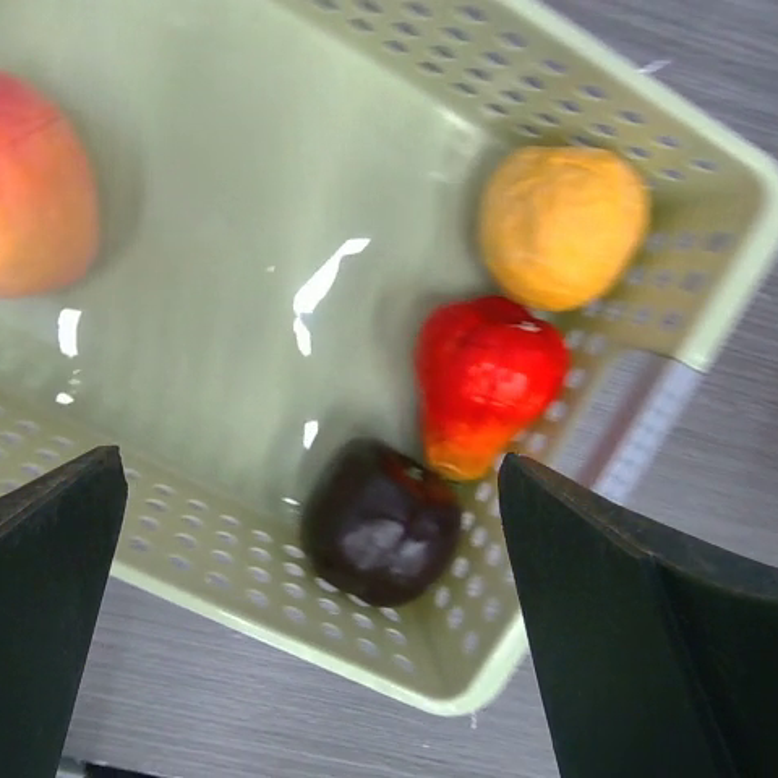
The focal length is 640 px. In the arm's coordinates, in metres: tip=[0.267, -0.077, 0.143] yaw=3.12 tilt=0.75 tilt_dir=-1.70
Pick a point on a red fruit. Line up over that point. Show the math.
Red fruit: at (490, 365)
Going straight down, the gripper lands at: (283, 389)
Error right in the image ≈ 0.071 m
Error up in the image ≈ 0.016 m
Image right, in the arm's axes = (cos(yaw), sin(yaw)) = (cos(3.12), sin(3.12)) = (-1.000, 0.022)
Image up, in the arm's axes = (-sin(yaw), cos(yaw)) = (-0.022, -1.000)
Move = error right × image right + error up × image up = 0.071 × (-1.000, 0.022) + 0.016 × (-0.022, -1.000) = (-0.071, -0.014) m
New position = tip + move = (0.267, -0.077) + (-0.071, -0.014) = (0.196, -0.091) m
Length of the move = √((-0.071)² + (-0.014)²) = 0.072 m
Lined up already (within 0.02 m)? 0.072 ≥ 0.02, so no
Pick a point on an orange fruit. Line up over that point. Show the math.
Orange fruit: at (566, 211)
Going straight down, the gripper lands at: (283, 389)
Error right in the image ≈ 0.092 m
Error up in the image ≈ 0.069 m
Image right, in the arm's axes = (cos(yaw), sin(yaw)) = (cos(3.12), sin(3.12)) = (-1.000, 0.022)
Image up, in the arm's axes = (-sin(yaw), cos(yaw)) = (-0.022, -1.000)
Move = error right × image right + error up × image up = 0.092 × (-1.000, 0.022) + 0.069 × (-0.022, -1.000) = (-0.094, -0.067) m
New position = tip + move = (0.267, -0.077) + (-0.094, -0.067) = (0.173, -0.144) m
Length of the move = √((-0.094)² + (-0.067)²) = 0.115 m
Lined up already (within 0.02 m)? 0.115 ≥ 0.02, so no
